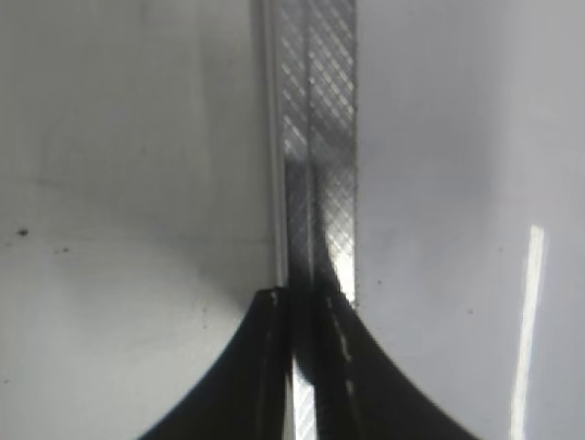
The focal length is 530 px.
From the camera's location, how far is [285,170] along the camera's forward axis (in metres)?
0.11

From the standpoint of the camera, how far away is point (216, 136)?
111 mm

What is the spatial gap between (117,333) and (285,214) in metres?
0.05

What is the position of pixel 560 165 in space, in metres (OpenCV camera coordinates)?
(0.062, -0.013, 0.125)

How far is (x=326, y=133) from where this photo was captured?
4.27 inches

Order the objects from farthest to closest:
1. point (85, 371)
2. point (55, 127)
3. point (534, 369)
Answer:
point (534, 369) → point (85, 371) → point (55, 127)

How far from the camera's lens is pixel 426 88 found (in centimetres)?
11.3

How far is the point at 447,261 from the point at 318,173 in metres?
0.04

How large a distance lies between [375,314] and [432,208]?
2.9 cm

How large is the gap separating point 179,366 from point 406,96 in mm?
81

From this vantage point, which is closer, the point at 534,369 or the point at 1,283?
the point at 1,283

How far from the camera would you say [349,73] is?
0.11 m

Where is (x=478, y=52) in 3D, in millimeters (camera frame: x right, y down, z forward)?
(39, -35, 112)

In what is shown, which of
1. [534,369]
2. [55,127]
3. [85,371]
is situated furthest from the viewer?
[534,369]

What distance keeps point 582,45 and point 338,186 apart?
6.1cm

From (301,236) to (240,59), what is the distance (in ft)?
0.13

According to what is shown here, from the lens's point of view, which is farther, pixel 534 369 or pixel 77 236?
pixel 534 369

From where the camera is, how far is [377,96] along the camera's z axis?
0.365 ft

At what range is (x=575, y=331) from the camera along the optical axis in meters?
0.14

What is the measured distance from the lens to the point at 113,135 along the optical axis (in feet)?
0.35

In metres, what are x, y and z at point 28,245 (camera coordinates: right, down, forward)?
(-0.055, 0.005, 0.112)

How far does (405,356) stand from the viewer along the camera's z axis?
136 mm
